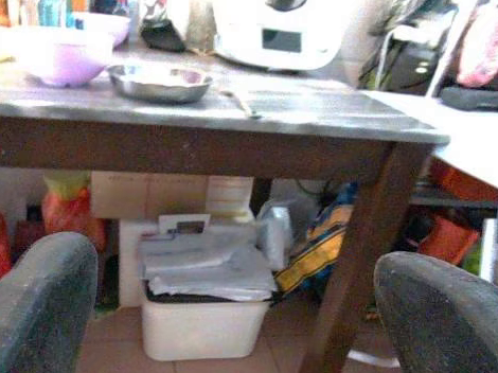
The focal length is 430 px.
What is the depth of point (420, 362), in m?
0.085
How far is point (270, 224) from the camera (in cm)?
117.3
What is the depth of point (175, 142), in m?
0.555
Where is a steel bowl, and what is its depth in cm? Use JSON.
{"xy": [157, 89], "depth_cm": 55.5}
